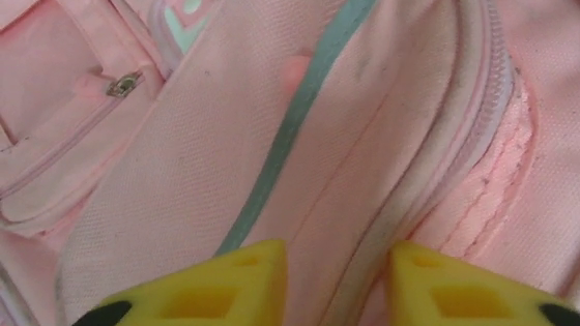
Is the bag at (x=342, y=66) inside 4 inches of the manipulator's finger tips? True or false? true
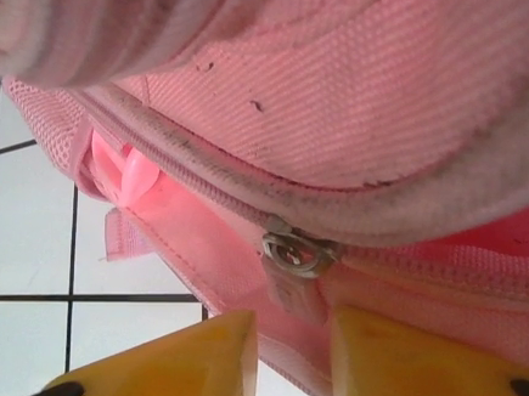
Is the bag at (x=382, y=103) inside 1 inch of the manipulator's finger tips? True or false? false
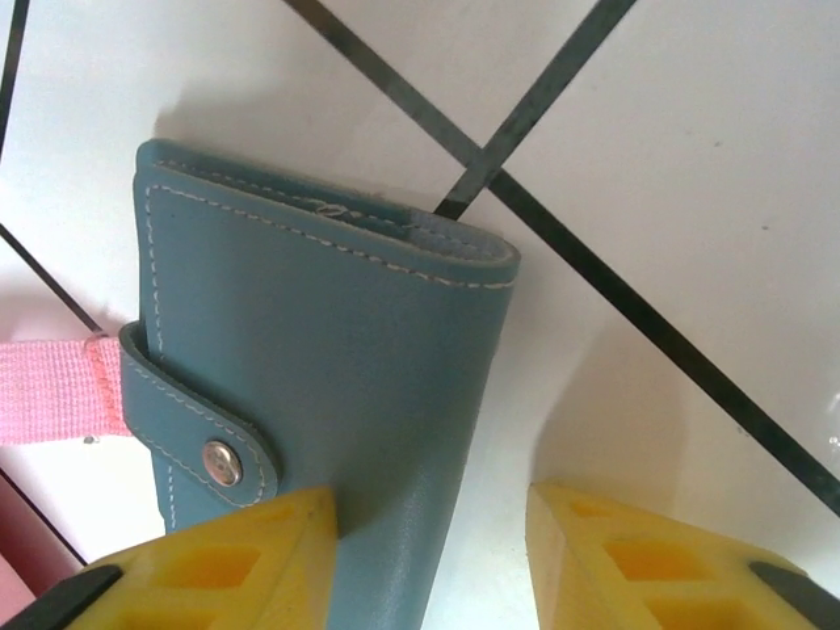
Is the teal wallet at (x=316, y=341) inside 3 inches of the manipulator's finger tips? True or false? true
